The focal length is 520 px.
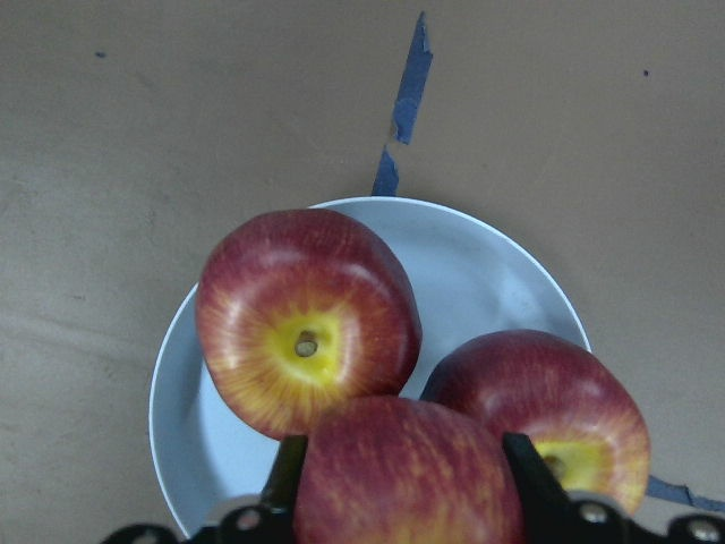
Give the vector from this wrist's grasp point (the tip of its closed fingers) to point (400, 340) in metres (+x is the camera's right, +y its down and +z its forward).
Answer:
(-0.001, -0.038, 0.002)

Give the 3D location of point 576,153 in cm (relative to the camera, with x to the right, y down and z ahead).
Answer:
(8.7, -4.9, 22.1)

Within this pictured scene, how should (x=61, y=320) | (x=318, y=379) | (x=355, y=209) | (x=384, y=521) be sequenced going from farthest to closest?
(x=61, y=320), (x=355, y=209), (x=318, y=379), (x=384, y=521)

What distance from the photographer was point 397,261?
179mm

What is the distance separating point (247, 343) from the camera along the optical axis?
159mm

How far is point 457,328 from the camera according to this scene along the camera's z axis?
8.86 inches

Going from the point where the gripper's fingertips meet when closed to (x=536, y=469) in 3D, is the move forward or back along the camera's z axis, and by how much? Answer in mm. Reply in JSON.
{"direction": "back", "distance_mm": 30}

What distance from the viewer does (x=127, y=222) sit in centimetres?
22.0

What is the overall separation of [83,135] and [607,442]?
0.23m

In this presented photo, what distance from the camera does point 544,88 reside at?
21.8 cm

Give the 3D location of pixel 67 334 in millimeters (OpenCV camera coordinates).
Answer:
(-130, 29, 224)

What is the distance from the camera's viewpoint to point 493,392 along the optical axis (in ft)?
0.55

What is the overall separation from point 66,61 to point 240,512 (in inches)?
7.74

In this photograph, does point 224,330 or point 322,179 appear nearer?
point 224,330

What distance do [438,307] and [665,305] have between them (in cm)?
10.0

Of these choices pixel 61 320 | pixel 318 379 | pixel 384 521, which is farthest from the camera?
pixel 61 320

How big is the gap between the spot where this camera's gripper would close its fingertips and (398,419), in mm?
43

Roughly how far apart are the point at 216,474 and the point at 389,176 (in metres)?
0.15

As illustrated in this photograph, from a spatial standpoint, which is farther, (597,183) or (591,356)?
(597,183)

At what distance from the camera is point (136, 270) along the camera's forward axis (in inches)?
8.75

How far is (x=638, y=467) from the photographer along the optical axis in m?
0.16

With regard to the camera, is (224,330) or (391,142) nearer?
(224,330)

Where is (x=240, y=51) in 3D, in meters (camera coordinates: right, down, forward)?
(-0.053, -0.089, 0.214)

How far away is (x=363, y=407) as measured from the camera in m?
0.13

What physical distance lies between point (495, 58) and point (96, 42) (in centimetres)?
16.4

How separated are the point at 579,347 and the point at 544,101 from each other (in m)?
0.10

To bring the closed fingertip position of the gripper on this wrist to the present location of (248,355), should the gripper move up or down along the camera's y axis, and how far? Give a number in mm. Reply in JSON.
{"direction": "up", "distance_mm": 34}
